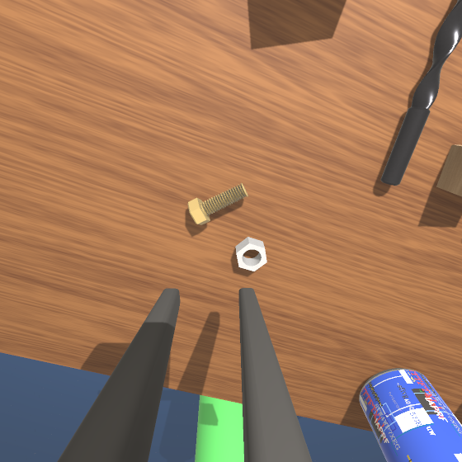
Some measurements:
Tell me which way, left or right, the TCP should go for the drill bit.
right
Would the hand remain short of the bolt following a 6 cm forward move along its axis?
No
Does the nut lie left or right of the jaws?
right
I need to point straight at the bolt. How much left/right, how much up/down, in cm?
right 0.1, up 2.9
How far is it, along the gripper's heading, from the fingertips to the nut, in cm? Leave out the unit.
4.0
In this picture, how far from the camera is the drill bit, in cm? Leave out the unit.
12.4
